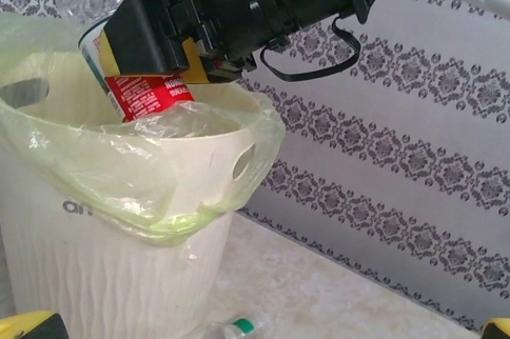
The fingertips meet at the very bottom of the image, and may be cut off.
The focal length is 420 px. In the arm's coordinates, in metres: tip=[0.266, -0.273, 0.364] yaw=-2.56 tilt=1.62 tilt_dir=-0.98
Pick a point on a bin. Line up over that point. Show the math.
Bin: at (98, 277)
Where the gripper would land: below the image
Gap right in the image ~ -0.118 m
Gap up in the image ~ 0.226 m
Image right, in the arm's axes = (cos(yaw), sin(yaw)) = (cos(-2.56), sin(-2.56)) = (-0.836, -0.549)
Image up, in the arm's axes = (-sin(yaw), cos(yaw)) = (0.549, -0.836)
Move = gap right * image right + gap up * image up = -0.118 * (-0.836, -0.549) + 0.226 * (0.549, -0.836) = (0.223, -0.124) m
Goal = tip + move = (0.266, -0.273) + (0.223, -0.124) = (0.489, -0.397) m
Distance to move = sqrt(0.223**2 + (-0.124)**2) = 0.255 m
Already lined up (within 0.02 m)? 0.255 >= 0.02, so no
